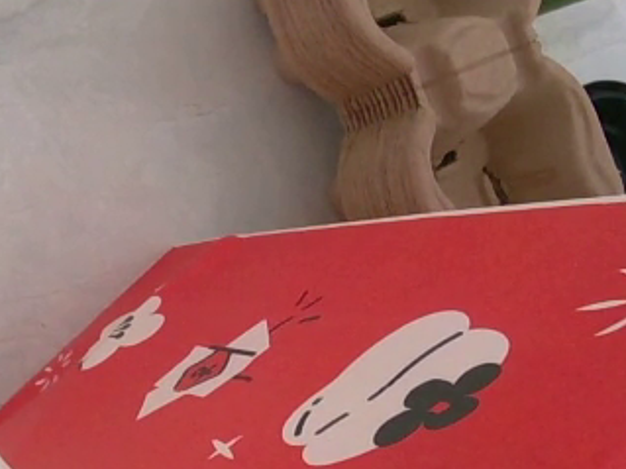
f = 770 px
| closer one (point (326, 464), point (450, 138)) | Point (326, 464). |
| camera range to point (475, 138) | 355 millimetres. |
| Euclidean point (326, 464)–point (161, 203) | 228 millimetres. |
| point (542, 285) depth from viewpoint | 118 millimetres. |
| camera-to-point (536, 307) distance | 115 millimetres. |
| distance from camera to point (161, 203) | 324 millimetres. |
